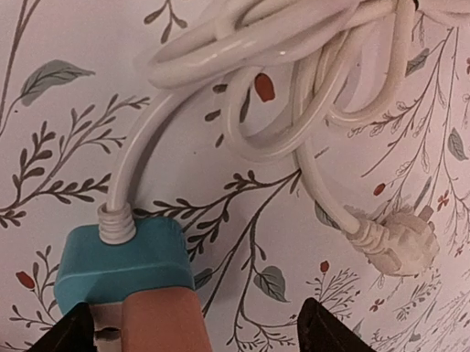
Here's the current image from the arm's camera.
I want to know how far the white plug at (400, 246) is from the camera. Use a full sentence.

The camera sees the white plug at (400, 246) at a depth of 0.121 m.

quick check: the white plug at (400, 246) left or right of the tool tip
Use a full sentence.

Relative to my fingers, the white plug at (400, 246) is on my right.

